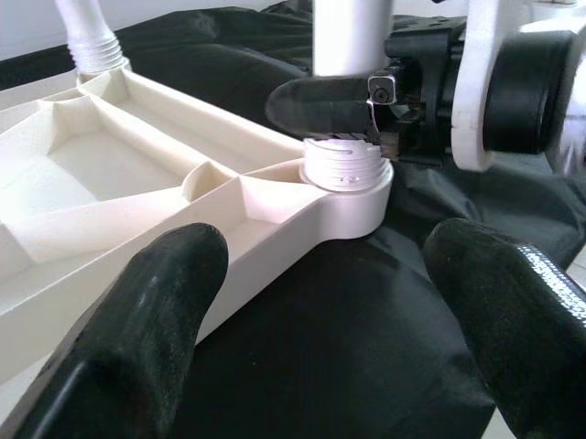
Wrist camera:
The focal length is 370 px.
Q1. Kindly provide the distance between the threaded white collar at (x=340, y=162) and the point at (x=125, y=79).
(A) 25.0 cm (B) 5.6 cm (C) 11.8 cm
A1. A

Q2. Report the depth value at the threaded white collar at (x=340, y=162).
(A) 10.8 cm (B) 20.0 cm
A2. B

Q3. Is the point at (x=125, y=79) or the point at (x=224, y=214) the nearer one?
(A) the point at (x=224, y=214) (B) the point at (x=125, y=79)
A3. A

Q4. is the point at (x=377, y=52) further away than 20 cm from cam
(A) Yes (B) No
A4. B

